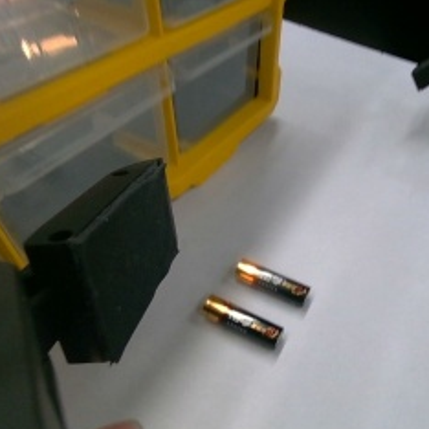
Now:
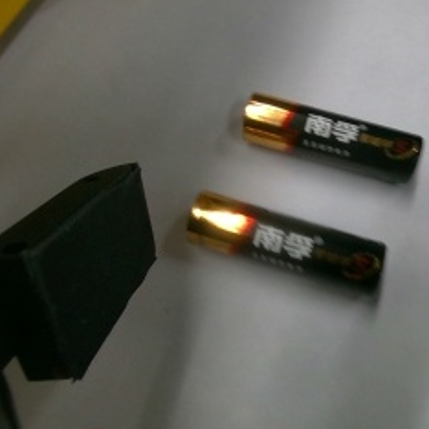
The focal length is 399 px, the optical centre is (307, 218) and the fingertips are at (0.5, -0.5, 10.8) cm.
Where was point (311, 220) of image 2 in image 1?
[255, 313]
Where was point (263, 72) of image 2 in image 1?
[249, 250]
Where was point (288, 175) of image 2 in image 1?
[250, 296]
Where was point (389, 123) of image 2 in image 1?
[301, 281]
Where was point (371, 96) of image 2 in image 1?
[296, 267]
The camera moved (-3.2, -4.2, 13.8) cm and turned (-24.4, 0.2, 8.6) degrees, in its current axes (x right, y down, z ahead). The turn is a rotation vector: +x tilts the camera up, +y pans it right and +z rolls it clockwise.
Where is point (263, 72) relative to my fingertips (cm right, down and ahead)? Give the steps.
Match in image 1: (249, 250)
Lens distortion: small
With the camera's turn undone = (249, 250) rotated by (24.4, -0.2, -8.6) degrees = (237, 84)
Disparity in x = 237 - 263 = -26 px
Pixels from centre = 237 - 307 = -70 px
Depth = (focal length * move right - pixels from centre * move ahead) / disparity = (399 * (-3.2) - (-70) * 13.8) / (-26) = (-1276.8 - (-966)) / (-26) = -310.8 / (-26) = 12.0 cm
Right of the camera = (x - centre x) * depth / focal length = (263 - 307) * 12.0 / 399 = -1.3 cm
Down from the camera = (y - centre y) * depth / focal length = (72 - 218) * 12.0 / 399 = -4.4 cm
Offset = (right, down, depth) - fingertips = (-1.3, -4.4, 12.0) - (0.5, -0.5, 10.8) = (-1.8, -3.9, 1.2) cm
Would closing now pinch that exact spot? no
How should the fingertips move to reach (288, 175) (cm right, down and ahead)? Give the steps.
Match in image 1: (250, 296)
Lens distortion: small
With the camera's turn undone = (250, 296) rotated by (24.4, -0.2, -8.6) degrees = (248, 132)
Disparity in y = 132 - 175 = -43 px
Pixels from centre = 132 - 218 = -86 px
Depth = (focal length * move down - pixels from centre * move ahead) / disparity = (399 * (-4.2) - (-86) * 13.8) / (-43) = (-1675.8 - (-1186.8)) / (-43) = -489 / (-43) = 11.4 cm
Right of the camera = (x - centre x) * depth / focal length = (288 - 307) * 11.4 / 399 = -0.5 cm
Down from the camera = (y - centre y) * depth / focal length = (175 - 218) * 11.4 / 399 = -1.2 cm
Offset = (right, down, depth) - fingertips = (-0.5, -1.2, 11.4) - (0.5, -0.5, 10.8) = (-1.0, -0.7, 0.6) cm
Would closing now pinch that exact spot? maybe
